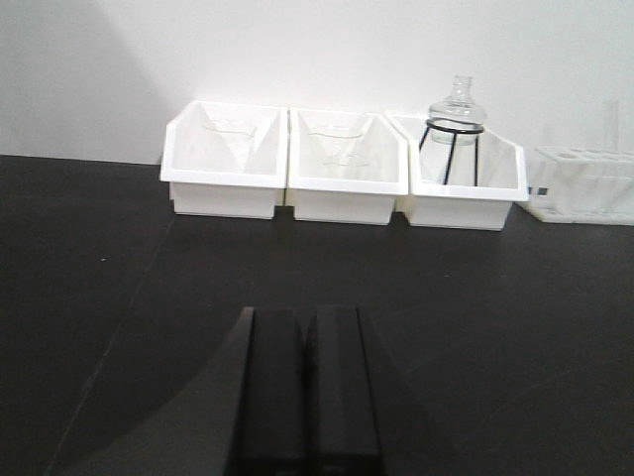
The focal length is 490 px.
Tell me: point (302, 186) or point (532, 416), which is nearer the camera? Tell me briefly. -> Going with point (532, 416).
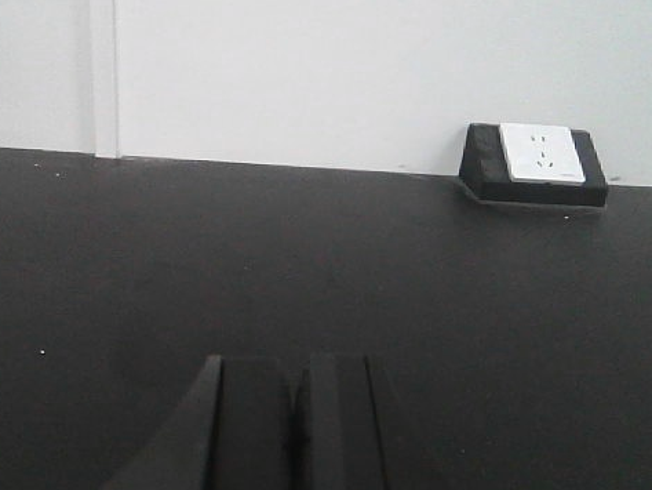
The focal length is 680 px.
Tell me: point (284, 486) or point (561, 273), which is nearer the camera? Tell me briefly. -> Going with point (284, 486).
